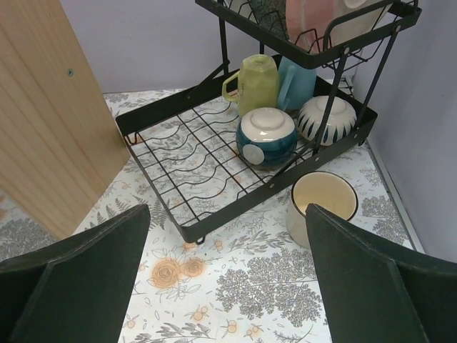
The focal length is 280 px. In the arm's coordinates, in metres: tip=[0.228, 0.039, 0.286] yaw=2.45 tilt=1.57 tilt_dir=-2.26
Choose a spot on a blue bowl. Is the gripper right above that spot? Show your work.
Blue bowl: pixel (267, 136)
Where the gripper would land: (239, 326)
Gap right in the image ≈ 0.054 m
Gap up in the image ≈ 0.267 m
Image right, in the arm's axes = (cos(yaw), sin(yaw)) = (cos(2.45), sin(2.45)) = (-0.770, 0.638)
Image up, in the arm's axes = (-sin(yaw), cos(yaw)) = (-0.638, -0.770)
Move = gap right × image right + gap up × image up = 0.054 × (-0.770, 0.638) + 0.267 × (-0.638, -0.770) = (-0.212, -0.171) m
Target = tip + move = (0.228, 0.039) + (-0.212, -0.171) = (0.016, -0.132) m
Distance to move = √((-0.212)² + (-0.171)²) = 0.272 m
Lined up (within 0.02 m)? 0.272 ≥ 0.02, so no
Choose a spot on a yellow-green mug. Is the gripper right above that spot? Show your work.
Yellow-green mug: pixel (258, 75)
Where the gripper would land: (239, 326)
Gap right in the image ≈ 0.044 m
Gap up in the image ≈ 0.373 m
Image right, in the arm's axes = (cos(yaw), sin(yaw)) = (cos(2.45), sin(2.45)) = (-0.770, 0.638)
Image up, in the arm's axes = (-sin(yaw), cos(yaw)) = (-0.638, -0.770)
Move = gap right × image right + gap up × image up = 0.044 × (-0.770, 0.638) + 0.373 × (-0.638, -0.770) = (-0.272, -0.259) m
Target = tip + move = (0.228, 0.039) + (-0.272, -0.259) = (-0.044, -0.220) m
Distance to move = √((-0.272)² + (-0.259)²) = 0.376 m
Lined up (within 0.02 m)? 0.376 ≥ 0.02, so no
